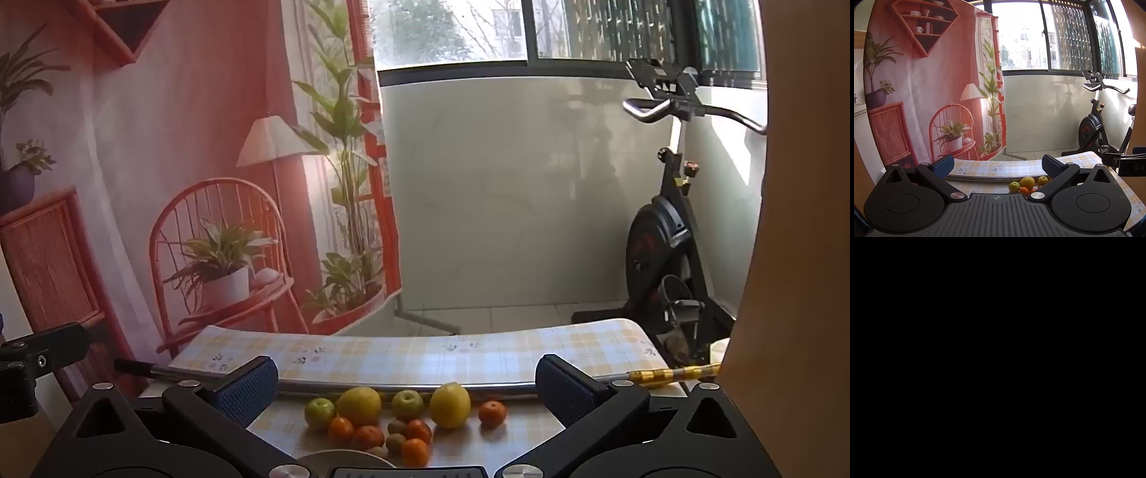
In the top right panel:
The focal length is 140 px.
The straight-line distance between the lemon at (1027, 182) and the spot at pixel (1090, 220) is 20 inches.
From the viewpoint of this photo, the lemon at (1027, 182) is 20 inches away.
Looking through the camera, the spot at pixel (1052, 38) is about 58 inches away.
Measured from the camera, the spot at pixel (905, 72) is 23 inches away.
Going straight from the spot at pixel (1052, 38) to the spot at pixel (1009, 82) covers 35 inches.
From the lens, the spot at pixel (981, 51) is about 42 inches away.
